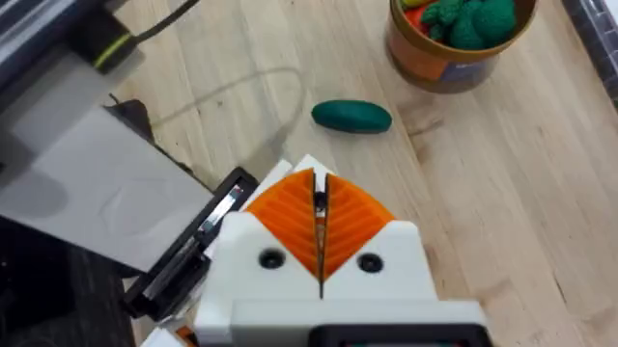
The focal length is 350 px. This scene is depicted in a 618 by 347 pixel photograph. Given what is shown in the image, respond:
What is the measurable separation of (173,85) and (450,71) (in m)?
0.332

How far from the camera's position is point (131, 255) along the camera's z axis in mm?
188

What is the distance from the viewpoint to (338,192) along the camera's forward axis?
156 mm

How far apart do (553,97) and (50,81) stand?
49.0cm

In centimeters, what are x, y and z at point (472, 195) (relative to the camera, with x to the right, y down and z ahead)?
(18.4, 3.1, 40.7)

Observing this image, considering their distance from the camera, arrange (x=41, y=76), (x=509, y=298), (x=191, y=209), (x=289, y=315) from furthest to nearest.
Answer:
1. (x=509, y=298)
2. (x=191, y=209)
3. (x=41, y=76)
4. (x=289, y=315)

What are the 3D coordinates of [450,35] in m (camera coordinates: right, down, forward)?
(0.142, -0.139, 0.366)

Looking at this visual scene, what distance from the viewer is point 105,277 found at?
135.0 cm

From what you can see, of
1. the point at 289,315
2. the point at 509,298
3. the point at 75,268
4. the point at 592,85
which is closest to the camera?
the point at 289,315

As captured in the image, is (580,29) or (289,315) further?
(580,29)

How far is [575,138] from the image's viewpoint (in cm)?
41.5

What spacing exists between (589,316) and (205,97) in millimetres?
501

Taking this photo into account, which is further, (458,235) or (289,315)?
(458,235)

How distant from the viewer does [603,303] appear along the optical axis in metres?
0.380

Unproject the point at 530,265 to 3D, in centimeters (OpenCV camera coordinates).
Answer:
(24.0, 10.8, 39.0)

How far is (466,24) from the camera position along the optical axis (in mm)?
350

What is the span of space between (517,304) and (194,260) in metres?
0.351

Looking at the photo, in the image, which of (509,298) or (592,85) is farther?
(592,85)

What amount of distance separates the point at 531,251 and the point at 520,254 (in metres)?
0.013

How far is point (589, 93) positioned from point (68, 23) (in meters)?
0.518

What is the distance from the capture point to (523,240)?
0.395m

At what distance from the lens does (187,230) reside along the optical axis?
8.09 inches

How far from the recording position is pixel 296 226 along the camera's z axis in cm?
13.2
